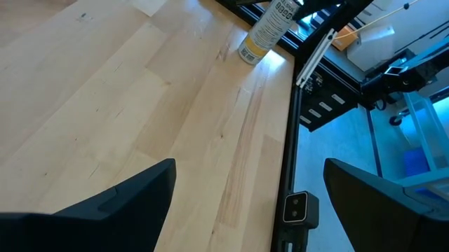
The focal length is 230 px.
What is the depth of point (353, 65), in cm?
300.1
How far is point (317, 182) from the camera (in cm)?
163.2
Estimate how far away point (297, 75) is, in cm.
57.1
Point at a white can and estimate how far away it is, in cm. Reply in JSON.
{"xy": [270, 28], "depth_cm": 42.2}
